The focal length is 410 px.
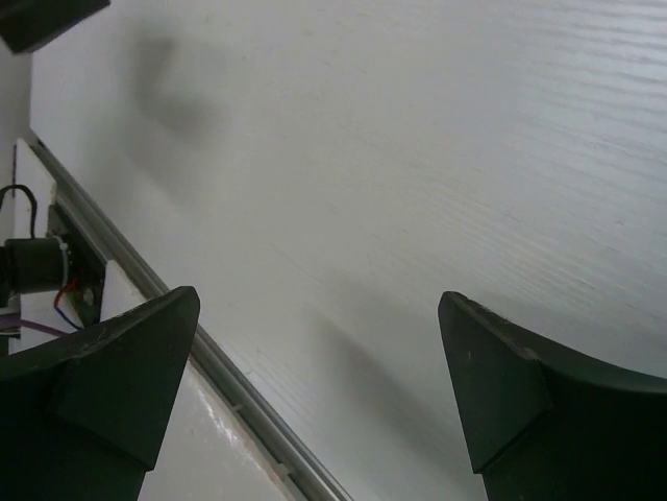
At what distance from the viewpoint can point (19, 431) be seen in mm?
65

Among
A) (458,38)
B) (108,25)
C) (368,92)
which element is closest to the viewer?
(458,38)

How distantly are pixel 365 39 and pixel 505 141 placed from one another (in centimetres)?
8.5

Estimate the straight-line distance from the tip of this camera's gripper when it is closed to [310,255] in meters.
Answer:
0.075

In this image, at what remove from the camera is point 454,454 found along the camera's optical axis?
0.172m

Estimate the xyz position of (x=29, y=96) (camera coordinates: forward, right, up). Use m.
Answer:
(0.614, -0.463, 0.244)

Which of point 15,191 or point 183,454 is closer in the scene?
point 183,454

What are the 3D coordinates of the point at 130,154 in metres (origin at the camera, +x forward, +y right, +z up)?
(0.373, -0.187, 0.094)

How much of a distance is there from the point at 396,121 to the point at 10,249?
0.459 m

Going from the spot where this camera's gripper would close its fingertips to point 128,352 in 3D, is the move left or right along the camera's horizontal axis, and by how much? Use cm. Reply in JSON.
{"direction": "left", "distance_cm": 4.4}

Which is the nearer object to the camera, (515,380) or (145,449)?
(515,380)

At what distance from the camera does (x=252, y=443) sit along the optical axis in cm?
26.5

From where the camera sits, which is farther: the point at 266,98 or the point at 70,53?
the point at 70,53

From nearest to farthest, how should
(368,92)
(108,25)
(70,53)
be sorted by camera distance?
(368,92) < (108,25) < (70,53)

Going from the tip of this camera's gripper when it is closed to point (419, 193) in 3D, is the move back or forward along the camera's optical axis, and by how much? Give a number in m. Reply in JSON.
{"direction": "forward", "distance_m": 0.025}

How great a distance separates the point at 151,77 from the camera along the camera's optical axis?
0.335 metres

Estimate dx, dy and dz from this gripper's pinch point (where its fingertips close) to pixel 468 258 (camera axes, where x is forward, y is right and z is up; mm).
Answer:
(12, 60, 16)

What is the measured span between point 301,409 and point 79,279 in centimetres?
36.6

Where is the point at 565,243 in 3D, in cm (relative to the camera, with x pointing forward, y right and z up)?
(13.8, 7.9, 0.4)

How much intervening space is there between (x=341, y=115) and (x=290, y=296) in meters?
0.103

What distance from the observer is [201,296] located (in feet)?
0.998

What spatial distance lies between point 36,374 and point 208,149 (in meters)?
0.234

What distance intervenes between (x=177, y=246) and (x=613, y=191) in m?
0.289

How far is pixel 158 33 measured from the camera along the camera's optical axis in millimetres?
321

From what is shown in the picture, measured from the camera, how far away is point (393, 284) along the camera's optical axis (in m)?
0.187

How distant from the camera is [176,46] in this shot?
0.304 m

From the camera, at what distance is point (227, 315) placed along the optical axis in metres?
0.283
